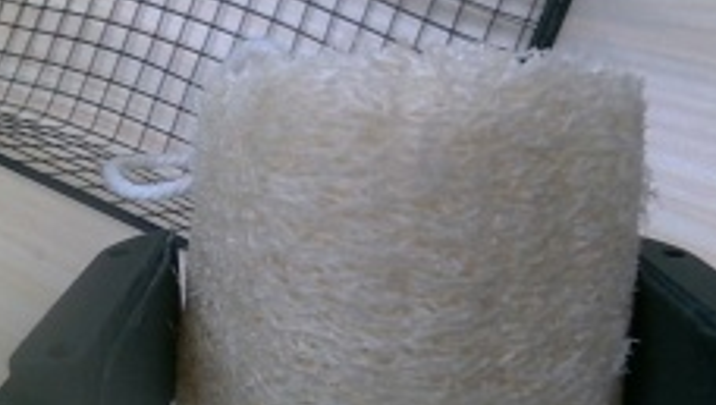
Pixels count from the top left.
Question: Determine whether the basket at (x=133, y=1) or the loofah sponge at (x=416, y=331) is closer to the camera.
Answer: The loofah sponge.

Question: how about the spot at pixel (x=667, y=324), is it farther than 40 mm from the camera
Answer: yes

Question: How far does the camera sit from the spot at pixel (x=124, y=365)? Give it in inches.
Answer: It's 2.8 in away.

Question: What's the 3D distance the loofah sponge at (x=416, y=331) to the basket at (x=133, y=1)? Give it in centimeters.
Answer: They're about 28.4 cm apart.

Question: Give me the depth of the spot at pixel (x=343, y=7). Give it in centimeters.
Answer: Maybe 28.6 cm.

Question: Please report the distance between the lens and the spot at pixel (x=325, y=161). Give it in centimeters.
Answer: The depth is 6.8 cm.

